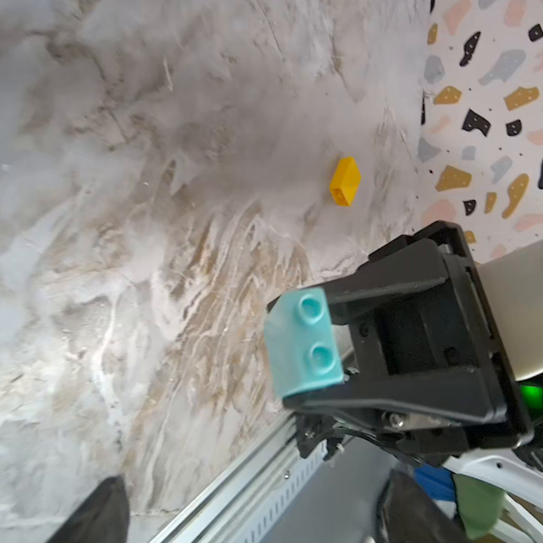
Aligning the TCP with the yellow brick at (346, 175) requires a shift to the right.
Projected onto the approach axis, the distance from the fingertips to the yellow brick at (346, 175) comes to 341 mm.
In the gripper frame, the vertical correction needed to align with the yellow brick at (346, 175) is 5 mm up.
